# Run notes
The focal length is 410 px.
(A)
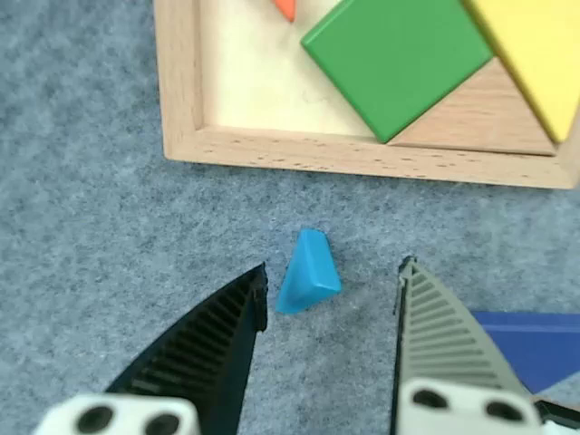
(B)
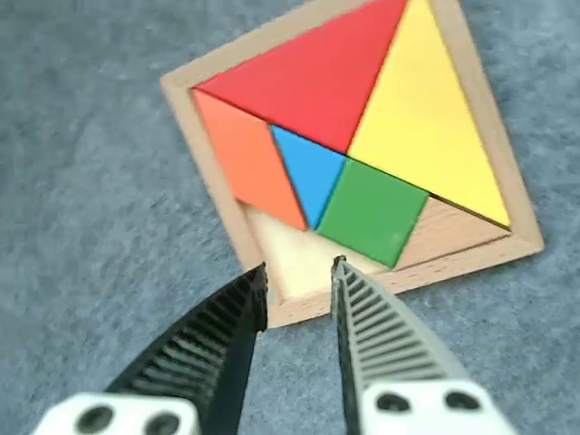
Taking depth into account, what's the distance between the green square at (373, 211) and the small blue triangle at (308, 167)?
3.2 centimeters
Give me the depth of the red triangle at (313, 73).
16.2 centimeters
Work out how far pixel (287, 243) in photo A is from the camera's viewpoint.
13.8 centimeters
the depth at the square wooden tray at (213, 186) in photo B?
17.8 centimeters
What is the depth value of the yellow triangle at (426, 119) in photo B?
15.7 centimeters
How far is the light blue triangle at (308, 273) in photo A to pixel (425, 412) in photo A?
5.3 centimeters
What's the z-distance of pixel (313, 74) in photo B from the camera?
16.2 centimeters
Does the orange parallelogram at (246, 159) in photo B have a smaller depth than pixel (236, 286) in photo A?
no
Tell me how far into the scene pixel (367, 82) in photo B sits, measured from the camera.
15.9 centimeters
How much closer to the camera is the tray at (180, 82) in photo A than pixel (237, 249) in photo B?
7.5 centimeters
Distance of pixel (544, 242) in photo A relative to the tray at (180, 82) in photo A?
12.5 centimeters
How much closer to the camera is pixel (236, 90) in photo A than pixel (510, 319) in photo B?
5.9 centimeters
